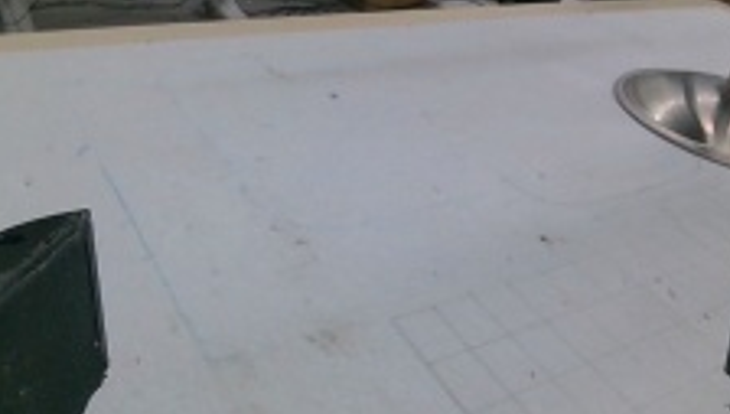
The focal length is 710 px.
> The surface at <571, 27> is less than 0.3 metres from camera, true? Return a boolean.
False
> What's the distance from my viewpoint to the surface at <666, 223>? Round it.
0.36 metres
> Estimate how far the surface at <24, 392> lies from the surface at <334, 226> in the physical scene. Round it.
0.24 metres
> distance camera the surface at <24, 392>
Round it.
0.07 metres
